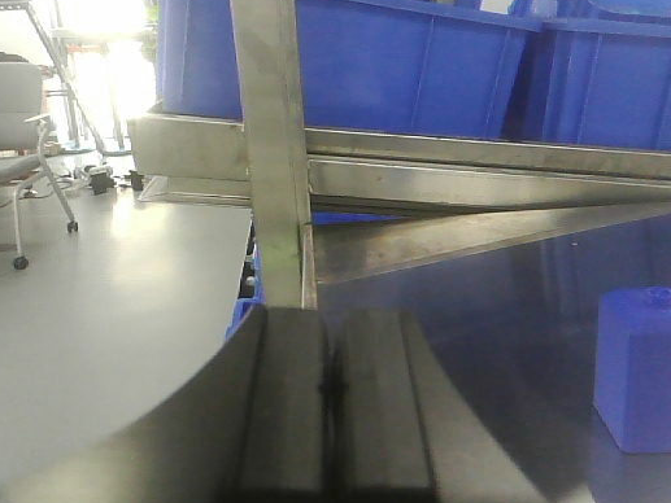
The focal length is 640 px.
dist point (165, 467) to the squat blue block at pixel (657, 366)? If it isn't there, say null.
29.8cm
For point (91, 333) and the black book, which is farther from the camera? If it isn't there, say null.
null
